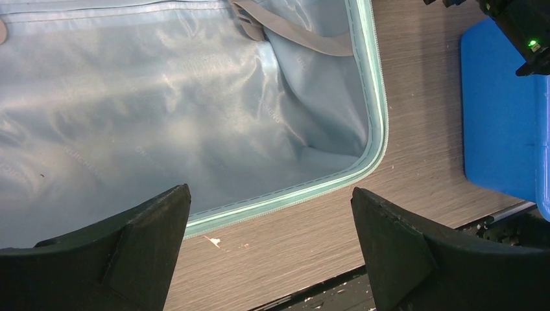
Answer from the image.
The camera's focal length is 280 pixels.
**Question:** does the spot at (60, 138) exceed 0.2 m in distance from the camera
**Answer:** yes

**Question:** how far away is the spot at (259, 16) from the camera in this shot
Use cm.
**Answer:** 29.9 cm

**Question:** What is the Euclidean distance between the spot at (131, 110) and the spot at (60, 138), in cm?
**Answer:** 7.0 cm

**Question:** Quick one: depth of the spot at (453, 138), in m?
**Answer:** 0.442 m

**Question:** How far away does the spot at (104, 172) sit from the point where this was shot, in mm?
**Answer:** 284 mm

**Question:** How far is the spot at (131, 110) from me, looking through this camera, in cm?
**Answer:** 28.3 cm

